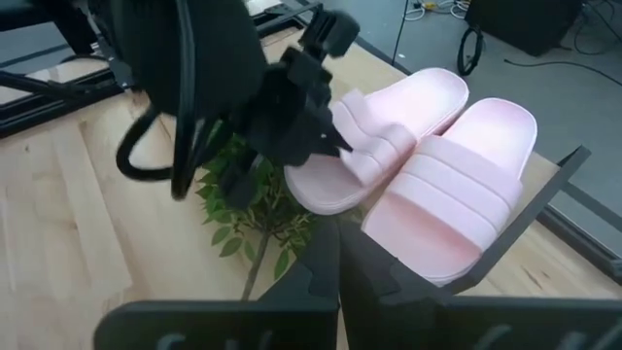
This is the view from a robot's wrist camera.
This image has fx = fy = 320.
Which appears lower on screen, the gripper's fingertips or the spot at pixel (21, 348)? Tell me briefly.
In the image, the spot at pixel (21, 348) appears lower than the gripper's fingertips.
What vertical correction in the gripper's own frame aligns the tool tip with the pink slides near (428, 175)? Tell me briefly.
Move 3.8 cm down.
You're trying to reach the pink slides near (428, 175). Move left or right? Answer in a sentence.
Relative to the end effector, the pink slides near (428, 175) falls on the right.
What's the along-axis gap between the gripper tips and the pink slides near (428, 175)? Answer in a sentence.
The remaining forward travel before the fingers are even with the pink slides near (428, 175) is 16.0 cm.
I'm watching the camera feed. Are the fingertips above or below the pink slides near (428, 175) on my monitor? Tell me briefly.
The fingertips appear below the pink slides near (428, 175) in the camera image.
